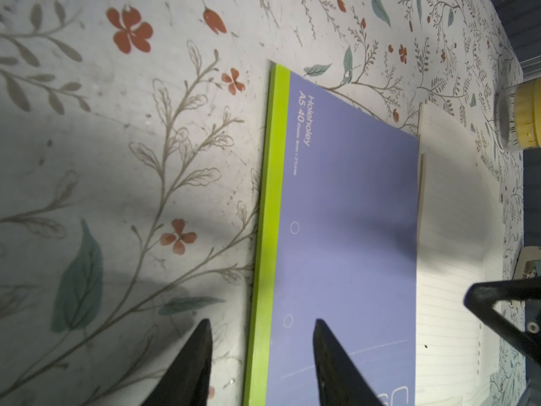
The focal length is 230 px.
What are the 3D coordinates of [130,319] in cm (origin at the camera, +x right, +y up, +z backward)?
(-5.4, -4.2, -8.6)

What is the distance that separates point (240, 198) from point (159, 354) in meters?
0.07

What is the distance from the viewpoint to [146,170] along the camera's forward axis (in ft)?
0.30

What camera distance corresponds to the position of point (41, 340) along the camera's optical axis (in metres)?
0.07

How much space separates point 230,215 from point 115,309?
58 mm

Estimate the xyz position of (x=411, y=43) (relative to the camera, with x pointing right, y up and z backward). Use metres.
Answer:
(0.141, 0.150, -0.233)

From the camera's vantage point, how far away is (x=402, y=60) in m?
0.22

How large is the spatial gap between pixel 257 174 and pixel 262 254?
0.04 meters

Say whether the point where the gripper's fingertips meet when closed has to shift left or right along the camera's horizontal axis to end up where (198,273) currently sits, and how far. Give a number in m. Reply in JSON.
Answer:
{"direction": "left", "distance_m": 0.029}

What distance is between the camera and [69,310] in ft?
0.25

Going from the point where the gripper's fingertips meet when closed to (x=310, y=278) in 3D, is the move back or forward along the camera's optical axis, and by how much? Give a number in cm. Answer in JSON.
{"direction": "forward", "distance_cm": 4.3}

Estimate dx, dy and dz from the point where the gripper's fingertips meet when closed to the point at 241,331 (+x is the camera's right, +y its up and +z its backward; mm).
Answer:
(-11, -10, -19)

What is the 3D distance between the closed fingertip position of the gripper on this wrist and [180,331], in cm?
3.6

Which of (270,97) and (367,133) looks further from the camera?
(367,133)

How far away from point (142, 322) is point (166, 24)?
0.382ft

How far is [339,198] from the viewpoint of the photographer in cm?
15.6

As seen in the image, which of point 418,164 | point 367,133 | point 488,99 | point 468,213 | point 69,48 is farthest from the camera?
point 488,99

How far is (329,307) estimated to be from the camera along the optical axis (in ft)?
0.48

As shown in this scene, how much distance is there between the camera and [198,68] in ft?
0.34

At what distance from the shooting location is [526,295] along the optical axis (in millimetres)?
132

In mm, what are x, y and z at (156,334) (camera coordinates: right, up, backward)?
(-47, -50, -92)

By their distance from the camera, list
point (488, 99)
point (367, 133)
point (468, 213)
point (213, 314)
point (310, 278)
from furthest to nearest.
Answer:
point (488, 99) > point (468, 213) > point (367, 133) > point (310, 278) > point (213, 314)

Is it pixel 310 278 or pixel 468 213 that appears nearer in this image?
pixel 310 278

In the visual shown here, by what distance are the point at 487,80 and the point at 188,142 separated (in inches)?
20.89

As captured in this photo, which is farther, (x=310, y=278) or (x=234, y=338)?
(x=310, y=278)

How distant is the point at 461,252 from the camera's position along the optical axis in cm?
28.4

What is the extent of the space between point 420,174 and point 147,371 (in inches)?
10.32
